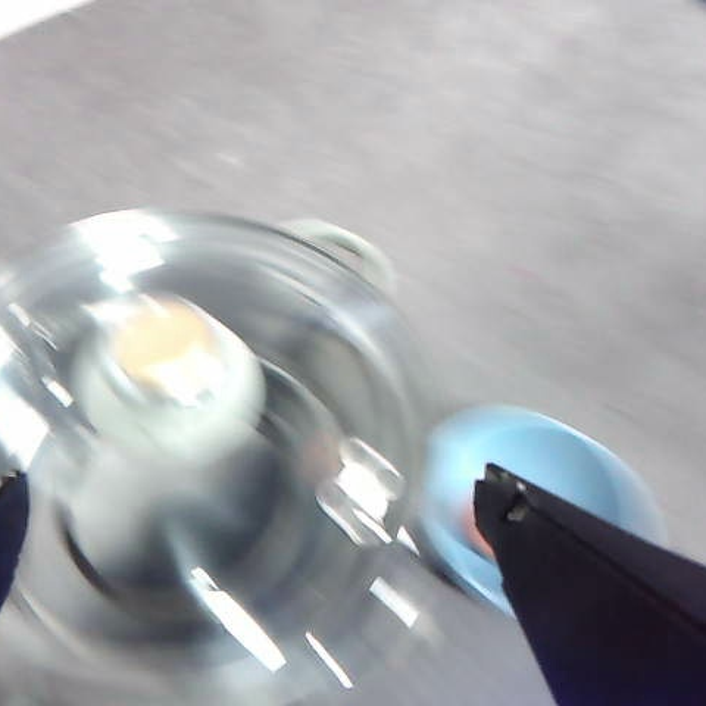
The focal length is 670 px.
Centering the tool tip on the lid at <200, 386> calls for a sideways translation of 0.023 m to the left.
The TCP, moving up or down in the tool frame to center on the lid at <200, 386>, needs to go 0.034 m down.
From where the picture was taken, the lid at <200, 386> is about 0.265 m away.
